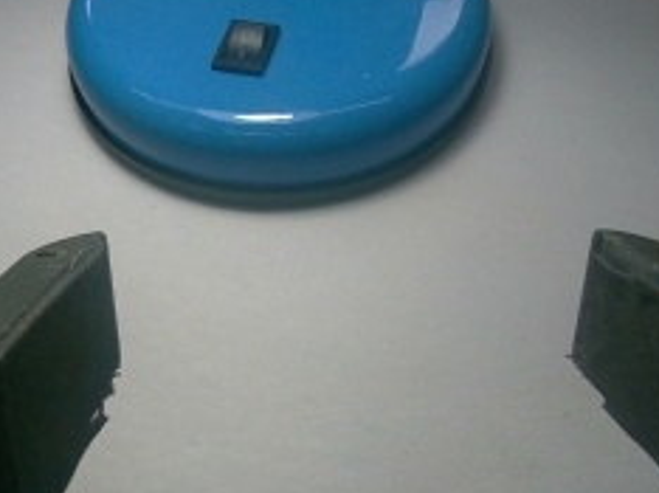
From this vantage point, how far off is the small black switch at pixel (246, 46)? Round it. 18 centimetres or so.
